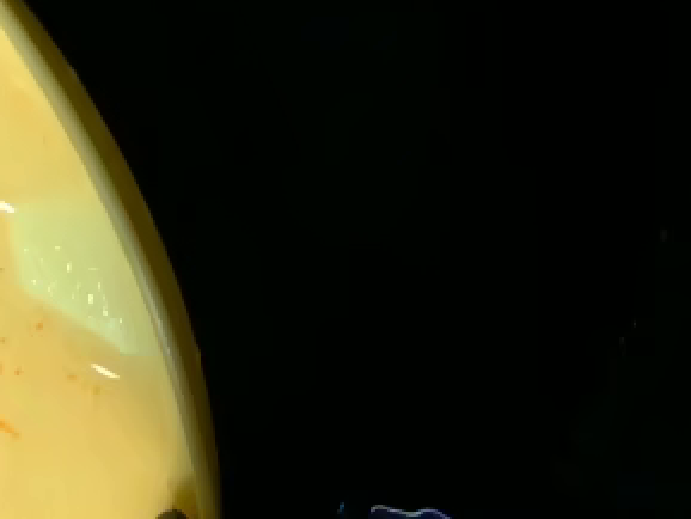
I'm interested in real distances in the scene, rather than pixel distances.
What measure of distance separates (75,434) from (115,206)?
3.2 centimetres

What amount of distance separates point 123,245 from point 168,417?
0.073 ft

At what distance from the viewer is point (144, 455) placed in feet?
0.317

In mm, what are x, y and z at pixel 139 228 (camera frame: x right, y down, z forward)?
(-26, -4, 93)

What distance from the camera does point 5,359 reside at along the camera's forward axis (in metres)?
0.098

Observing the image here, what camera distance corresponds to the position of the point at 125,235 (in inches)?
3.65

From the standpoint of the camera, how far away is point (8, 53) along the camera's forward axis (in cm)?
8.9

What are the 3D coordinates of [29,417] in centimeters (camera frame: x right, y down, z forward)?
(-4.3, 2.2, 10.0)

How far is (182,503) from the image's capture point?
0.094 metres

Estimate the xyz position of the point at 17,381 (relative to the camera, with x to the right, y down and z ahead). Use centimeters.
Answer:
(-4.4, 1.7, 9.9)

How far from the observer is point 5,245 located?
94 mm

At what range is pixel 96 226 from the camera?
0.304 feet

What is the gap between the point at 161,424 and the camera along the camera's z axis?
0.095m

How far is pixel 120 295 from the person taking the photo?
9.5 cm
